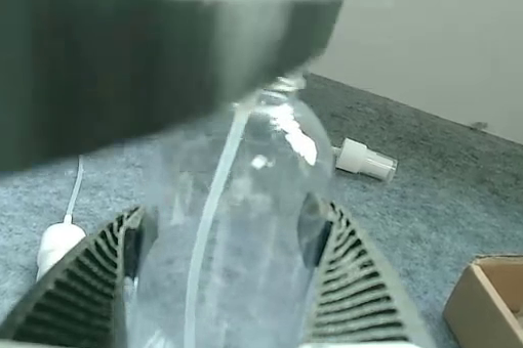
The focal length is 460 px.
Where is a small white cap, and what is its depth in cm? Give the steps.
Position in the image: (357, 158)
Edges: (338, 152), (394, 170)
Apparent size = √((394 − 338)² + (170 − 152)²) = 59 px
Real size ≈ 4.3 cm
Depth = focal length × real size ÷ apparent size = 460 × 4.3 ÷ 59 = 33.5 cm
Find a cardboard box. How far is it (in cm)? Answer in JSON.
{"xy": [486, 300], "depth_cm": 21.9}
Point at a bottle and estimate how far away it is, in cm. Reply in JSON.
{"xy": [266, 240], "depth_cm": 10.5}
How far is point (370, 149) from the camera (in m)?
0.38
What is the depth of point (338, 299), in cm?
9.0
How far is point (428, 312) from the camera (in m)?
0.25
